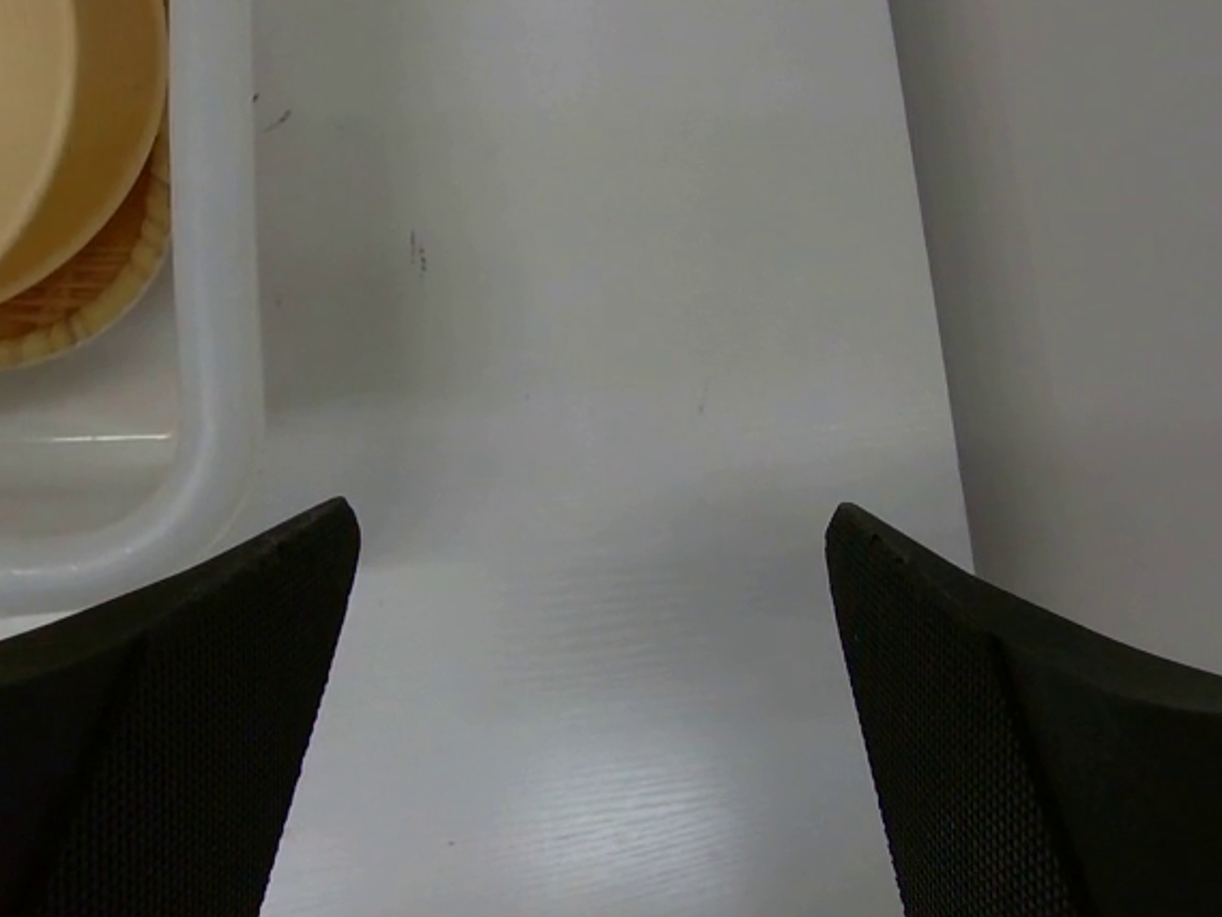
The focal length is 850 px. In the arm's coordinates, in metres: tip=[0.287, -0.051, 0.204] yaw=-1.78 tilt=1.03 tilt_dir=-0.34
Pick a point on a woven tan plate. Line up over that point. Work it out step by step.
Woven tan plate: at (71, 306)
Where the gripper would land: (512, 529)
Gap right in the image ≈ -0.154 m
Gap up in the image ≈ 0.075 m
Image right, in the arm's axes = (cos(yaw), sin(yaw)) = (cos(-1.78), sin(-1.78)) = (-0.208, -0.978)
Image up, in the arm's axes = (-sin(yaw), cos(yaw)) = (0.978, -0.208)
Move = gap right * image right + gap up * image up = -0.154 * (-0.208, -0.978) + 0.075 * (0.978, -0.208) = (0.105, 0.135) m
Goal = tip + move = (0.287, -0.051) + (0.105, 0.135) = (0.392, 0.084) m
Distance to move = sqrt(0.105^2 + 0.135^2) = 0.171 m
Lined up before moving (within 0.02 m)? 0.171 >= 0.02, so no
